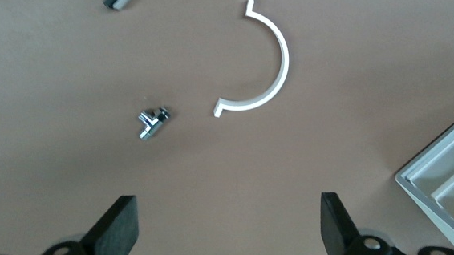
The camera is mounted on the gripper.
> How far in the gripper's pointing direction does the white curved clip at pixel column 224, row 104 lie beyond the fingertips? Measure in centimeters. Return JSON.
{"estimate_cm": 34.3}
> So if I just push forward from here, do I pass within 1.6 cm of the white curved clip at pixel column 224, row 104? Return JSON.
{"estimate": false}
